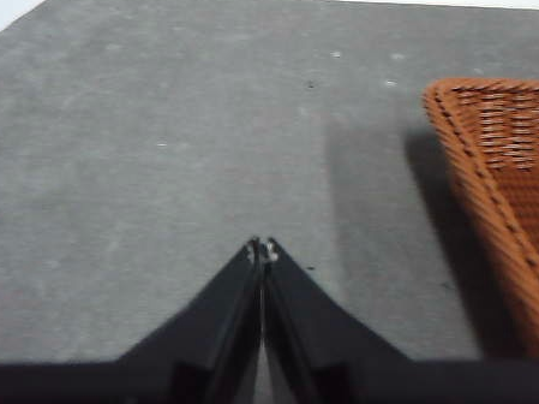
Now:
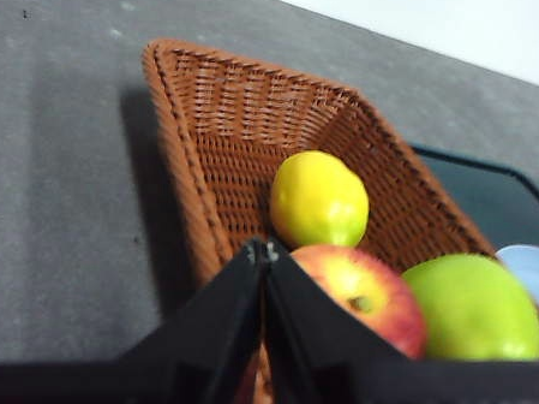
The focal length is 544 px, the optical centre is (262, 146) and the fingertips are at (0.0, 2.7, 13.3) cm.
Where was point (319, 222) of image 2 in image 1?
out of view
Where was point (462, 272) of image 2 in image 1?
out of view
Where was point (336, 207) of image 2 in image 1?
out of view
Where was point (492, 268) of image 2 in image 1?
out of view
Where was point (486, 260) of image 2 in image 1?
out of view
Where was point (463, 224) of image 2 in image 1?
out of view
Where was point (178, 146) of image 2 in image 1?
[478, 184]
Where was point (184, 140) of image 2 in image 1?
[483, 177]
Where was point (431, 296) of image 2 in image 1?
out of view
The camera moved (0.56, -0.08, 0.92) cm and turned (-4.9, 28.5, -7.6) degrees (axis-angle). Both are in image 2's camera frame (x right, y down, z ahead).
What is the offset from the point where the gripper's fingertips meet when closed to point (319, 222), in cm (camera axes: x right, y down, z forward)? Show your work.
In image 1: out of view, so can't triangulate
Depth by eye ≈ 29.6 cm
Right of the camera = (x - centre x) * depth / focal length = (319 - 262) * 29.6 / 544 = 3.1 cm
Down from the camera = (y - centre y) * depth / focal length = (222 - 146) * 29.6 / 544 = 4.1 cm
From the fingertips = (right, down, depth) - fingertips = (3.1, 4.1, 29.6) - (0.0, 2.7, 13.3) = (3.1, 1.4, 16.3) cm
Between the fingers? no
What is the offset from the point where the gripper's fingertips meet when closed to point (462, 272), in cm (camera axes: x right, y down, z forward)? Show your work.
In image 1: out of view, so can't triangulate
Depth by eye ≈ 26.6 cm
Right of the camera = (x - centre x) * depth / focal length = (462 - 262) * 26.6 / 544 = 9.8 cm
Down from the camera = (y - centre y) * depth / focal length = (272 - 146) * 26.6 / 544 = 6.2 cm
From the fingertips = (right, down, depth) - fingertips = (9.8, 6.2, 26.6) - (0.0, 2.7, 13.3) = (9.8, 3.5, 13.3) cm
Between the fingers? no
